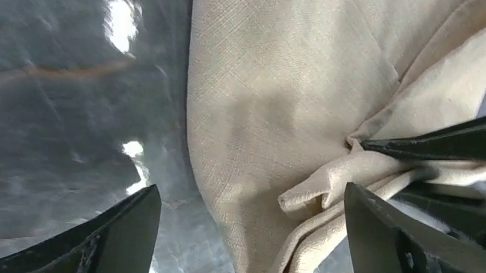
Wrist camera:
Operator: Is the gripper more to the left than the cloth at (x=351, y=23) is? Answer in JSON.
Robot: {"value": true}
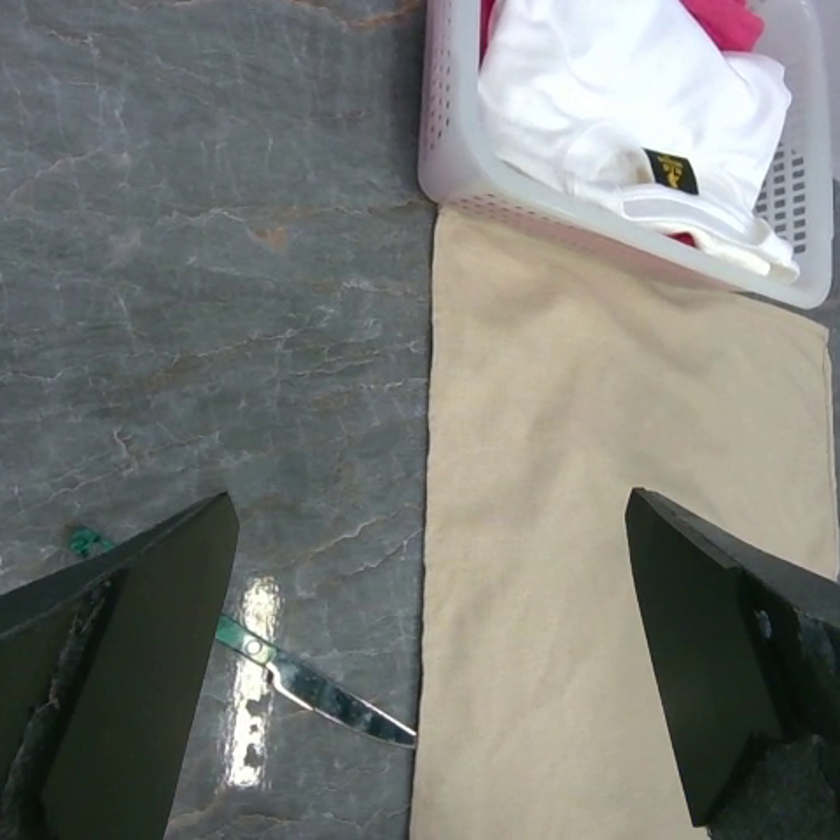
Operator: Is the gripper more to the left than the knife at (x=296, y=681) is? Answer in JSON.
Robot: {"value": false}
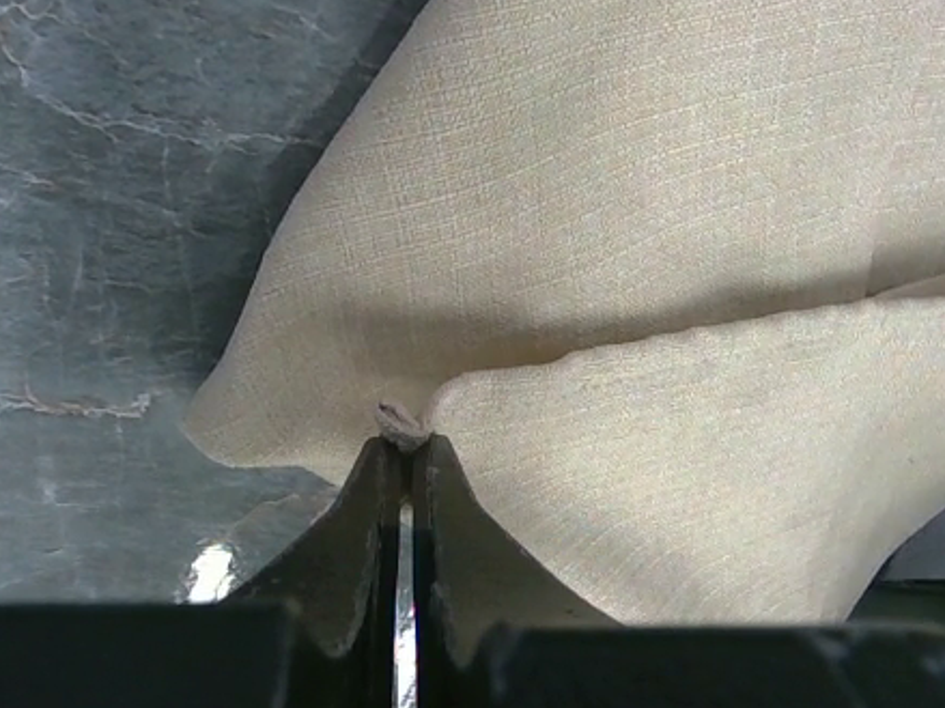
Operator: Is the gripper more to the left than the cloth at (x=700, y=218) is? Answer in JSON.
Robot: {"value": true}
